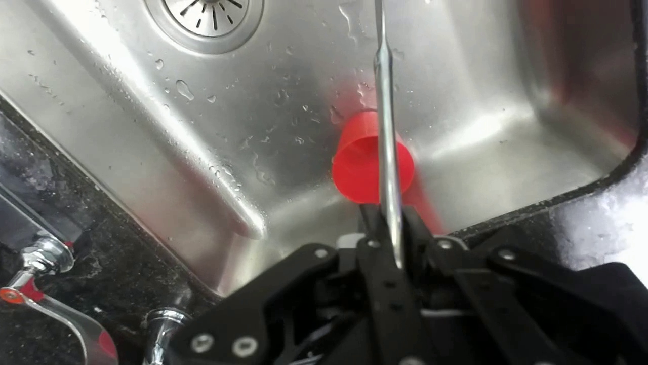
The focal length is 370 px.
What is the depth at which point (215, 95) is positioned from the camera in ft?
1.310

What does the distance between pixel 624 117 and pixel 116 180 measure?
0.408 meters

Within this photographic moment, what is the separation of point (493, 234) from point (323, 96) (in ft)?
0.704

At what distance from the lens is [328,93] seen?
395mm

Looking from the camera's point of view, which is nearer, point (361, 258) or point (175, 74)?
point (361, 258)

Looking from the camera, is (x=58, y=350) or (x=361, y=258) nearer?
(x=361, y=258)

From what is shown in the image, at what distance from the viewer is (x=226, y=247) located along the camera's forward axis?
43.4cm

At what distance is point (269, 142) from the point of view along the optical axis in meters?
0.428

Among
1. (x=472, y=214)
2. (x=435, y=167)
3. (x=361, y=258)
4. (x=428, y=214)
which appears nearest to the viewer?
(x=361, y=258)

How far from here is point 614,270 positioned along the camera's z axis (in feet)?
0.852

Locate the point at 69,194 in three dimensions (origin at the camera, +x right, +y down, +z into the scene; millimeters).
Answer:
(-210, 9, 307)

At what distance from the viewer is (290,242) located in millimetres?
461

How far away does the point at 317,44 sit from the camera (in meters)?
0.368

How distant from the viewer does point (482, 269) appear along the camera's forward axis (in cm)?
10.7

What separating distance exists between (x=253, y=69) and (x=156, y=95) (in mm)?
107

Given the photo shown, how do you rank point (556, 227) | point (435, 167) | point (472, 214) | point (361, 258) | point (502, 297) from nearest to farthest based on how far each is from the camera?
point (502, 297)
point (361, 258)
point (556, 227)
point (472, 214)
point (435, 167)

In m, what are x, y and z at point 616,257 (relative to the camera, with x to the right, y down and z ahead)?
(0.249, 0.062, 0.317)

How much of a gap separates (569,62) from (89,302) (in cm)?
50.8

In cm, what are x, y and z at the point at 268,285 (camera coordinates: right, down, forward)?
(-1.5, 2.8, 10.3)

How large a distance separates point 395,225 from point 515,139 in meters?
0.291

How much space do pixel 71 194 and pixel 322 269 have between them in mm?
285

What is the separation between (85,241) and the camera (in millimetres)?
332
